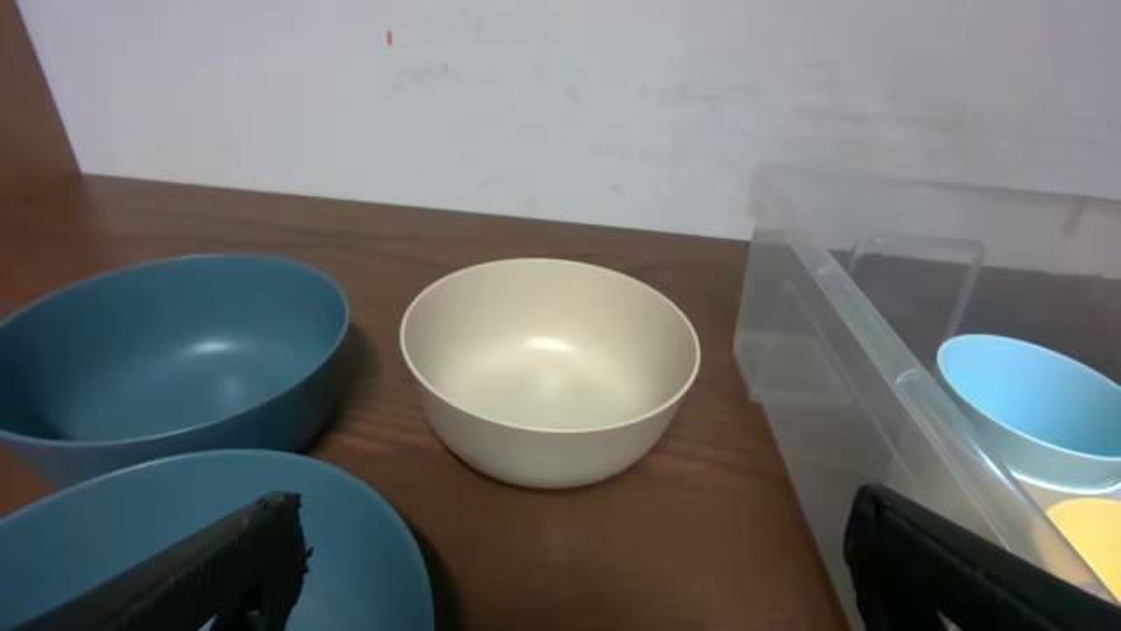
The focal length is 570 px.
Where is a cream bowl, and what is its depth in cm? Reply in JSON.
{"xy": [550, 349], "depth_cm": 39.9}
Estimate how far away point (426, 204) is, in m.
0.621
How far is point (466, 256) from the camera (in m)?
0.532
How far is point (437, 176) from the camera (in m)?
0.603
